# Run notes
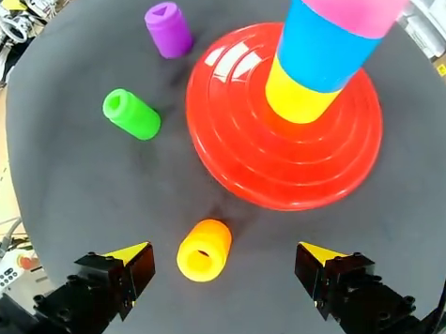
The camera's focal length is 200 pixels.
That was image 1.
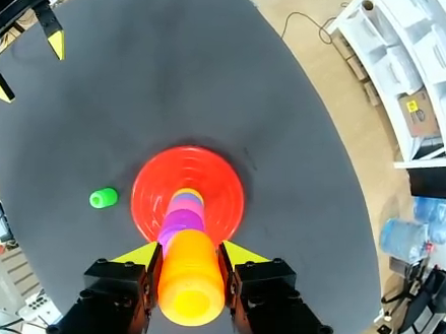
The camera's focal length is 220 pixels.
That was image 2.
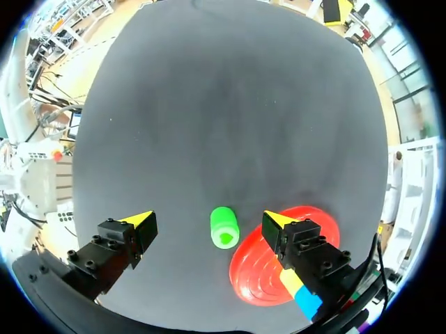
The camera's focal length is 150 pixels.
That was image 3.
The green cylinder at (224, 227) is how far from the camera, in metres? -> Around 0.105m
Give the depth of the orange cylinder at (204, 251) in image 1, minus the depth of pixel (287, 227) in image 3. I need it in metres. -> 0.031m
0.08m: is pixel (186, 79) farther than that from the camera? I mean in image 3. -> Yes
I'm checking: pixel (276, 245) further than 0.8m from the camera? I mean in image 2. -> No
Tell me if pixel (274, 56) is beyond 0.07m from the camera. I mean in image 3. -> Yes
